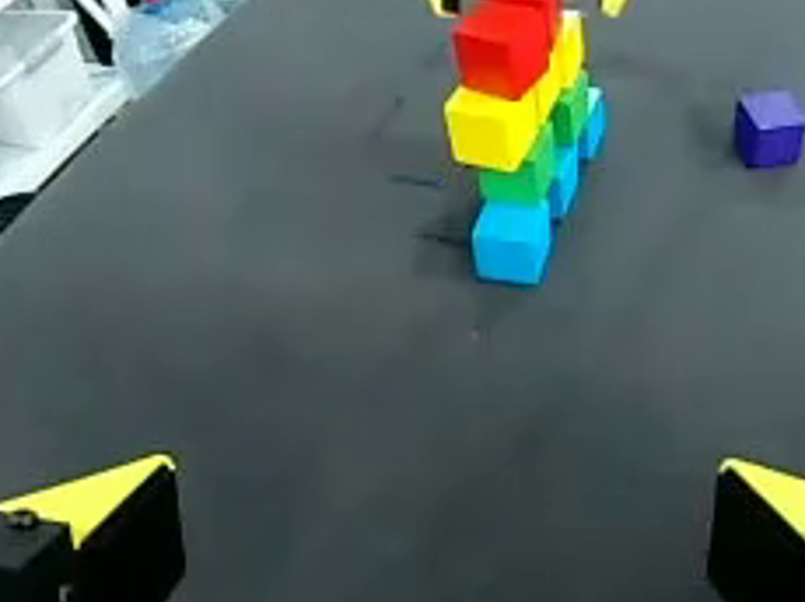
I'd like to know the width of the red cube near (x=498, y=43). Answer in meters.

Something like 0.040 m.

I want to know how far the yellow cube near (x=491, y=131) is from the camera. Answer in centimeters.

31.5 cm, roughly.

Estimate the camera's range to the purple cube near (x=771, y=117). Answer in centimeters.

Maybe 37.2 cm.

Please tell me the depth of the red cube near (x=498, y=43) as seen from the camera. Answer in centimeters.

It's roughly 30.1 cm from the lens.

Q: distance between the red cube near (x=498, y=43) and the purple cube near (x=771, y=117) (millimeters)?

I'd say 173 mm.

